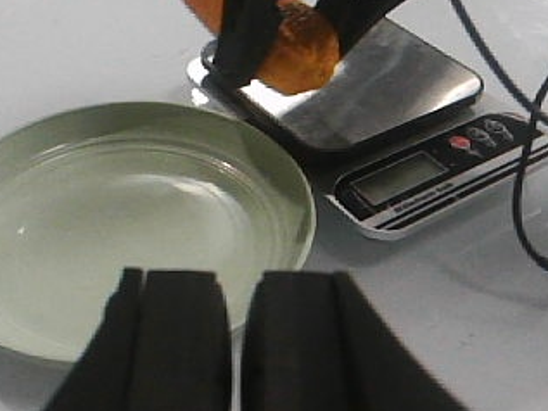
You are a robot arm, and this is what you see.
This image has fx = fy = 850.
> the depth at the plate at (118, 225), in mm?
Approximately 458 mm.
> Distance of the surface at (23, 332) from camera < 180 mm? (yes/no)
No.
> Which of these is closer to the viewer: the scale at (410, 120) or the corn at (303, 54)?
The corn.
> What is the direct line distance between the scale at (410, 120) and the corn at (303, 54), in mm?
Approximately 117 mm.
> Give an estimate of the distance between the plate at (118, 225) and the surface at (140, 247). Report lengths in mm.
Approximately 22 mm.
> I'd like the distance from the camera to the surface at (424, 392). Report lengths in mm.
Approximately 86 mm.
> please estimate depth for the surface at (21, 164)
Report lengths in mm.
Approximately 480 mm.
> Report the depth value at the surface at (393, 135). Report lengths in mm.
Approximately 487 mm.
